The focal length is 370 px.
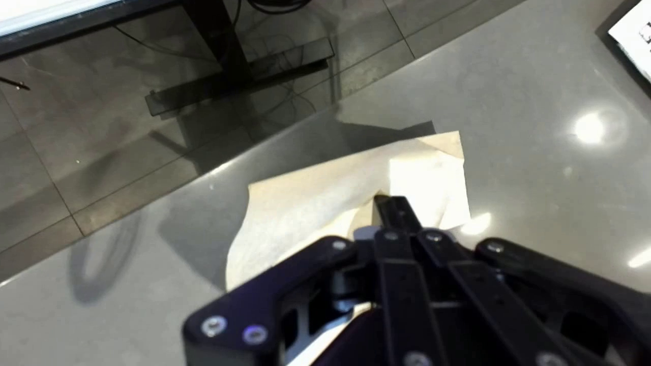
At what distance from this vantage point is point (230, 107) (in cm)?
120.8

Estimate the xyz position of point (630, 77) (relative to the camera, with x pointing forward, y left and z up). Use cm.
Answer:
(32.3, -26.3, 9.2)

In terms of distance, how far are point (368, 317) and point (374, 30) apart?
1.30 meters

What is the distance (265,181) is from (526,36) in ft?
0.83

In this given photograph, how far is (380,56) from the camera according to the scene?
49.54 inches

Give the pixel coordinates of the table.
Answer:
[153, 325]

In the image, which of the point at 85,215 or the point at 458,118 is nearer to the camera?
the point at 458,118

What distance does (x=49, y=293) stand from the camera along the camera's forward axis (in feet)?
0.95

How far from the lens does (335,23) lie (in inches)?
48.99

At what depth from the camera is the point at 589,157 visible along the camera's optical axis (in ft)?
1.05

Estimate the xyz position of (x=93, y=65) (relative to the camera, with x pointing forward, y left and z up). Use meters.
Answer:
(1.167, 0.728, 0.371)

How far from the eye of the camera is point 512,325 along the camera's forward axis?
0.08 m

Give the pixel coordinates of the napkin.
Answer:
(310, 195)

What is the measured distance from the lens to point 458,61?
1.032ft

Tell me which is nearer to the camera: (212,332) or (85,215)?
(212,332)

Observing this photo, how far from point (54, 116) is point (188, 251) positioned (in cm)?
115.8

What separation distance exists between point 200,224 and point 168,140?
3.256ft

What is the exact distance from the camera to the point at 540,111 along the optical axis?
0.32 metres

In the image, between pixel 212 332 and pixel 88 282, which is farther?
pixel 88 282
